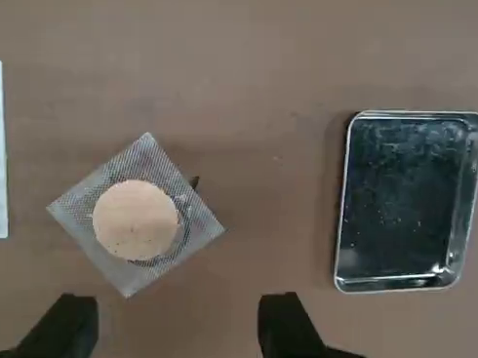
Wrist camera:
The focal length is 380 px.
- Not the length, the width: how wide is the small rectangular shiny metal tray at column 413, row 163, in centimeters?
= 19.5
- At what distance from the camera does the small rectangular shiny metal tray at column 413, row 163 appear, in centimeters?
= 53.3
